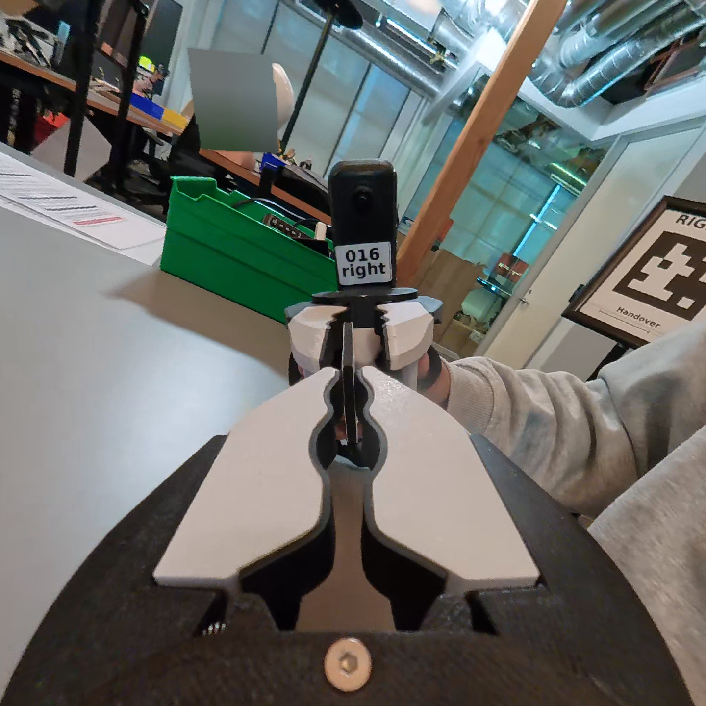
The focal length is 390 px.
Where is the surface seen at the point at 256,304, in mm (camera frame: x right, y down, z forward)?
(-123, -55, 509)

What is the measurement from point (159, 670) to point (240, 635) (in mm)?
10

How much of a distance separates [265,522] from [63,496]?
158mm

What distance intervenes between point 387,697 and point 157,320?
378 mm

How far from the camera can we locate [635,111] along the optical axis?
356.1cm

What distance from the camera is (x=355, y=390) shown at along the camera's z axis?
0.121 meters

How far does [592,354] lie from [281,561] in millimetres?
3324

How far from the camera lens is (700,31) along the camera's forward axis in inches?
114.63

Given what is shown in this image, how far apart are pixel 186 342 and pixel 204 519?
31.2 cm

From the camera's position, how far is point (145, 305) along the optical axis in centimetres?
38.3

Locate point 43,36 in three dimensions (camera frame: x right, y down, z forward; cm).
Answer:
(-173.3, -173.4, 243.7)

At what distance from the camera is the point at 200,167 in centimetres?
331.0

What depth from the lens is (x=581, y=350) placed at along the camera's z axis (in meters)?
2.936

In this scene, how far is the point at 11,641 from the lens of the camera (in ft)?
0.390

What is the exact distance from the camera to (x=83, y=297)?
342 millimetres

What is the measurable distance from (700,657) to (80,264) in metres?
0.567

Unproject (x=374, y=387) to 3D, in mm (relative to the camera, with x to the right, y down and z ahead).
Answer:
(6, 11, 110)

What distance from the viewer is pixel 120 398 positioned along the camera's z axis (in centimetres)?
25.0
